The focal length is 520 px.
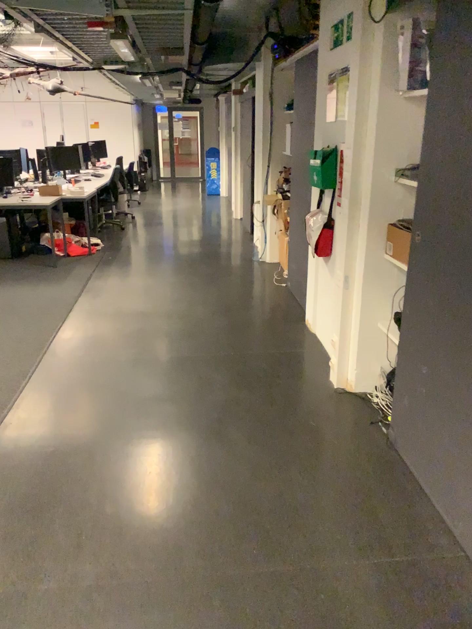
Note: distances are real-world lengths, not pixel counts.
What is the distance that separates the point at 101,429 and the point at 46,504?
575mm

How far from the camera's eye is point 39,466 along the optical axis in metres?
2.43

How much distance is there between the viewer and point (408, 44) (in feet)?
7.67

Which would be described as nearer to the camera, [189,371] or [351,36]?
[351,36]

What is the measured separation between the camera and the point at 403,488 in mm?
2277

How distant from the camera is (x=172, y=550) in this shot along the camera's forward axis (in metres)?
1.95

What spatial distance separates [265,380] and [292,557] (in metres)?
1.43

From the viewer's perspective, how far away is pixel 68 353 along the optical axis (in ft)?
12.0

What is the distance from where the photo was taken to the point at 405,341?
233 centimetres

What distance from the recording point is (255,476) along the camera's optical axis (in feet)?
7.77

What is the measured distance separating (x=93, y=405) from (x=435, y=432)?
183 cm

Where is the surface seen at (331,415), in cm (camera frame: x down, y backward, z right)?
(59, -288, 53)

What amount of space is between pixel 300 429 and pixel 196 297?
2333mm

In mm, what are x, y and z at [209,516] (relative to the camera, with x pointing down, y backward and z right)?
(848, -2125, -106)

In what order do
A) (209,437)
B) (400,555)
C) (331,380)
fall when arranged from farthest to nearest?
(331,380), (209,437), (400,555)

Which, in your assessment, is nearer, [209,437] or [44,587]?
[44,587]

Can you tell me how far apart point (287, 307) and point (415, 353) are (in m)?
2.38

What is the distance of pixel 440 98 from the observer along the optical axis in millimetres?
1968

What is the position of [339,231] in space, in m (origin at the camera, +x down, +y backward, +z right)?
(-0.45, -3.05, 0.61)

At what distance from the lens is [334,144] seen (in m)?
3.41

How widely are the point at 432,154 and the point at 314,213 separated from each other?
1.60 meters

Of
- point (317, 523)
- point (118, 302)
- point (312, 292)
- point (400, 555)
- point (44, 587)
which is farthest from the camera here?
point (118, 302)

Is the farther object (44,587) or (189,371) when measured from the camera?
(189,371)
